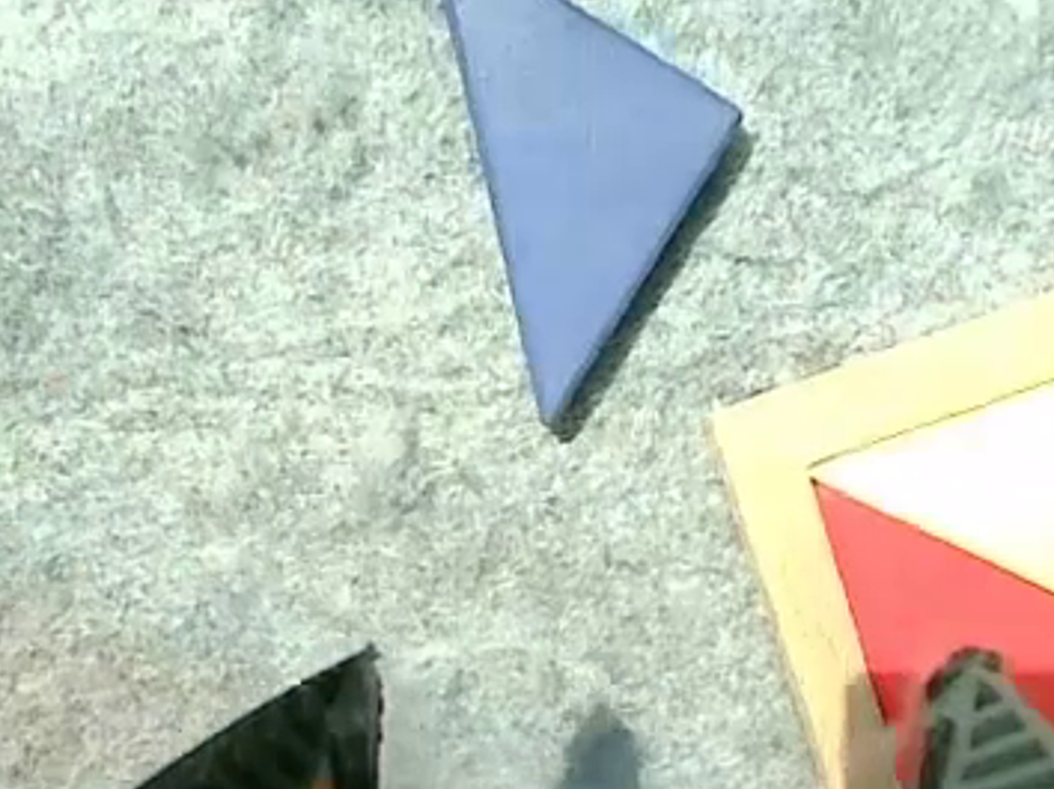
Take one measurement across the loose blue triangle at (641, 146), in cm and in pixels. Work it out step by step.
Physical size ~ 3.4 cm
Edge pixels: (486, 182), (739, 124)
Size in pixels = sqrt((739 - 486)**2 + (182 - 124)**2) = 260 px
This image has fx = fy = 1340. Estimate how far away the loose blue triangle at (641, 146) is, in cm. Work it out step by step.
Distance from the camera = focal length * physical size / size in pixels = 1340 * 3.4 / 260 = 17.5 cm
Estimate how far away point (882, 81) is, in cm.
18.3
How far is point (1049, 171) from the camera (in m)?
0.184
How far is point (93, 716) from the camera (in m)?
0.205
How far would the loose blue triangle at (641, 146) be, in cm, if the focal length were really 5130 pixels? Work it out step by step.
Distance from the camera = focal length * physical size / size in pixels = 5130 * 3.4 / 260 = 67.1 cm
